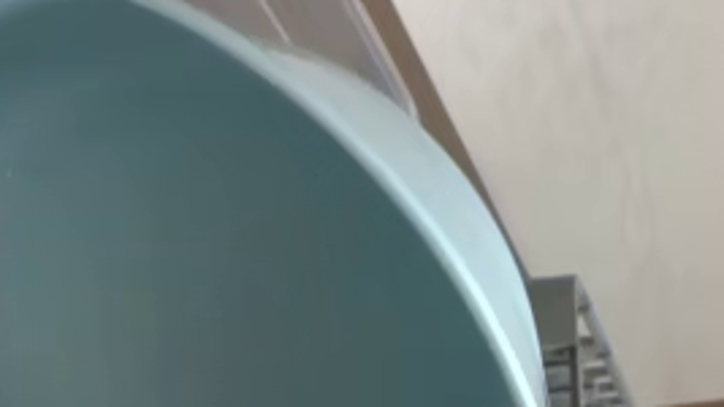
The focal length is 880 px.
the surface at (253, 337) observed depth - 14.3 cm
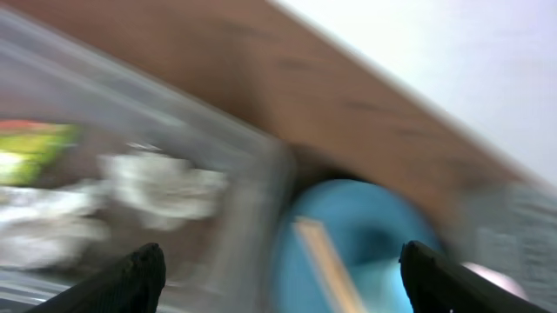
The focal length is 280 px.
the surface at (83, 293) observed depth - 6.2 cm
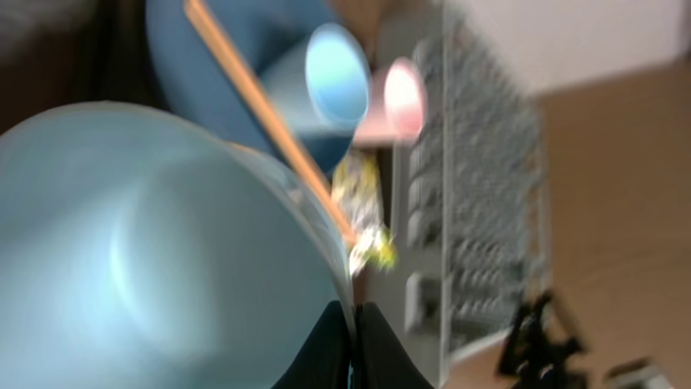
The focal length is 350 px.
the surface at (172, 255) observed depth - 13.5 cm
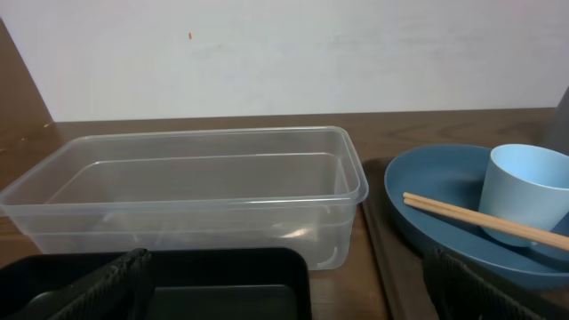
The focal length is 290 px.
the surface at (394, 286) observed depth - 26.4 cm
